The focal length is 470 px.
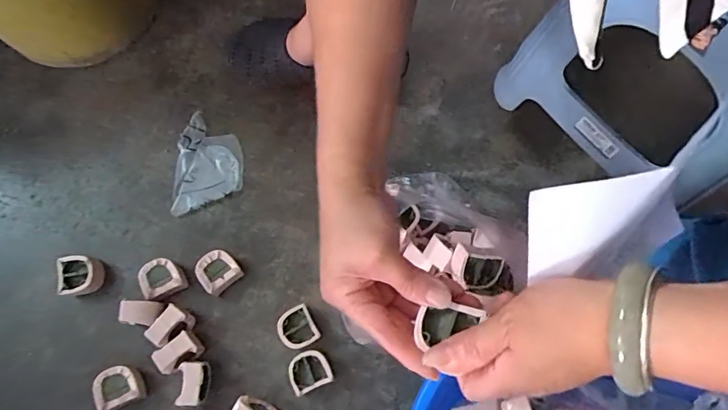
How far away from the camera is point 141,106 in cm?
66.2

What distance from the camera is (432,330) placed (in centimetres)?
32.2

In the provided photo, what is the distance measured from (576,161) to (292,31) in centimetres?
40.8

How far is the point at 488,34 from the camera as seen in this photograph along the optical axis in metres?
0.71

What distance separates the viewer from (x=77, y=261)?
0.57 metres

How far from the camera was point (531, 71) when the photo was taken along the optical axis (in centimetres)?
58.5

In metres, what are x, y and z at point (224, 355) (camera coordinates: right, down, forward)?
(-0.166, 0.180, 0.563)

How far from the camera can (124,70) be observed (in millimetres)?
657

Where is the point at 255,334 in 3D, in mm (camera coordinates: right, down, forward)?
(-131, 157, 571)

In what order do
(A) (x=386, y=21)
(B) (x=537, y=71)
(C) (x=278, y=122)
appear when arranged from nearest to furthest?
(A) (x=386, y=21) → (B) (x=537, y=71) → (C) (x=278, y=122)

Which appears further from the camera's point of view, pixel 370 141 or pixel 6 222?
pixel 6 222

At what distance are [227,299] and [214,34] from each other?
419 mm

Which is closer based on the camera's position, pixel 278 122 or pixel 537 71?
pixel 537 71

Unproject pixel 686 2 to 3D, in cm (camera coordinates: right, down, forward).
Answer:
(13.6, -8.6, 19.9)

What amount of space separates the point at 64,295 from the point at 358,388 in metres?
0.37

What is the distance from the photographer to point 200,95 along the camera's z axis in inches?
26.30

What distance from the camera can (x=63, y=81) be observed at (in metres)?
0.66

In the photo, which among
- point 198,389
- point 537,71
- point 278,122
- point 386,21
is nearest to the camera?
point 386,21

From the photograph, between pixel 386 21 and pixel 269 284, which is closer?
pixel 386 21

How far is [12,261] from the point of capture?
590 millimetres

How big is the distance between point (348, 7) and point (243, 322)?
0.40 m

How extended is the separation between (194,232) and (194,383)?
18.7 centimetres

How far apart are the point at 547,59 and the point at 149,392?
0.61 m
